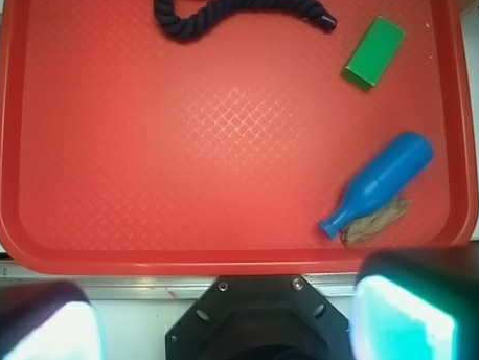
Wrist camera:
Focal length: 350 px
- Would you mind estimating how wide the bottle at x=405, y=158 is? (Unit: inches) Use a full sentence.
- From the image, the width of the bottle at x=405, y=158 is estimated at 1.2 inches.
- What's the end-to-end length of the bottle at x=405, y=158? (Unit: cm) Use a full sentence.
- Measured end to end, the bottle at x=405, y=158 is approximately 11.2 centimeters.
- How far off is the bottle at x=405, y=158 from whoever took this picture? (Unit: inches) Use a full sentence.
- The bottle at x=405, y=158 sits 10.8 inches from the camera.
